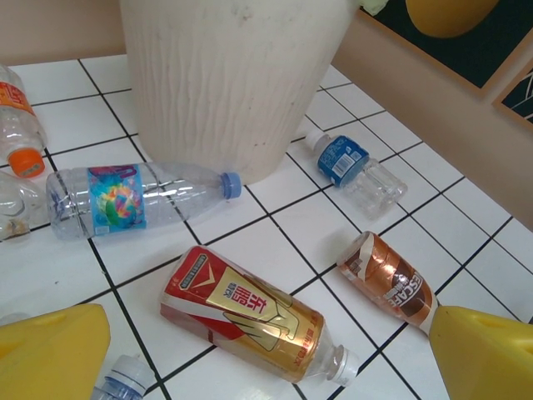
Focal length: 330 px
From the camera's view, is it untrue that the red-and-gold bottle at pixel column 246, row 312 is not to the left of the small blue-labelled bottle at pixel column 350, row 162?
Options: no | yes
yes
Suppose a robot drags the coppery brown bottle at pixel column 391, row 279 a little to the left. Relative to the image, is that away from the centre or toward the centre?
Options: toward the centre | away from the centre
toward the centre
Suppose a person claims the red-and-gold bottle at pixel column 246, row 312 is farther from the lens than the small blue-labelled bottle at pixel column 350, row 162. Is that person right or wrong?
Options: right | wrong
wrong
If the red-and-gold bottle at pixel column 246, row 312 stays put and the coppery brown bottle at pixel column 391, row 279 is nudged so they touch, which way is the coppery brown bottle at pixel column 391, row 279 nudged, left or right, as the camera sees it?
Options: left | right
left
If both were the same real size, which would look bigger in the photo: the red-and-gold bottle at pixel column 246, row 312 or the small blue-labelled bottle at pixel column 350, row 162?
Options: the red-and-gold bottle | the small blue-labelled bottle
the red-and-gold bottle
